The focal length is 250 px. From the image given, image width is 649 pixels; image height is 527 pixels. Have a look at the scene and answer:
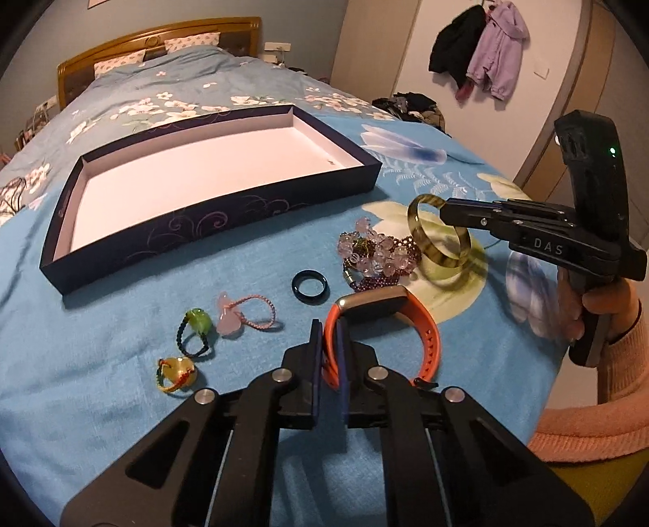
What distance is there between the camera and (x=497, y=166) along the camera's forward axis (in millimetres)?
1221

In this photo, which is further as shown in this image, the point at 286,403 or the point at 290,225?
the point at 290,225

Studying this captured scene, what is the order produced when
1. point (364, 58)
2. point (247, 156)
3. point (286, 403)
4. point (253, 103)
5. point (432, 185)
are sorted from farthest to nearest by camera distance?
point (364, 58)
point (253, 103)
point (432, 185)
point (247, 156)
point (286, 403)

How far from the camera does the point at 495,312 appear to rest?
0.169 meters

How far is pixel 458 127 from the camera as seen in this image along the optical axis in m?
1.348

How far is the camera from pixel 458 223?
0.176m

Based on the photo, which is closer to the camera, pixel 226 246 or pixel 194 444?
pixel 194 444

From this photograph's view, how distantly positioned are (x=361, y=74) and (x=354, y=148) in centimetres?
228.3

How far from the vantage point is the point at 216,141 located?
0.850ft

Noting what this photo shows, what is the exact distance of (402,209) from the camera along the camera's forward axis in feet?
0.754

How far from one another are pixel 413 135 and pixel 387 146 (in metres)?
0.122

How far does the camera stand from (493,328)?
0.519ft

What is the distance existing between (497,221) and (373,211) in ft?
0.361

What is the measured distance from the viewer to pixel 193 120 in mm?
240

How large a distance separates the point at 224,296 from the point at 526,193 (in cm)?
166.7

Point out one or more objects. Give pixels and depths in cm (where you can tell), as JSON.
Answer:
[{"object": "black ring", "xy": [310, 285]}, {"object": "pink sleeve", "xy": [620, 348]}, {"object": "orange watch band", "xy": [429, 336]}, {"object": "yellow-green bangle", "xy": [422, 239]}, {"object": "yellow bead ring", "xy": [180, 372]}, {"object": "shallow dark-blue box", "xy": [202, 226], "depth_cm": 15.8}]

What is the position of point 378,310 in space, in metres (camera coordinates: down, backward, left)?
(0.027, -0.136, -0.028)

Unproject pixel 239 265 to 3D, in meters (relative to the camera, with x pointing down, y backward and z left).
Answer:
(0.003, -0.156, 0.057)
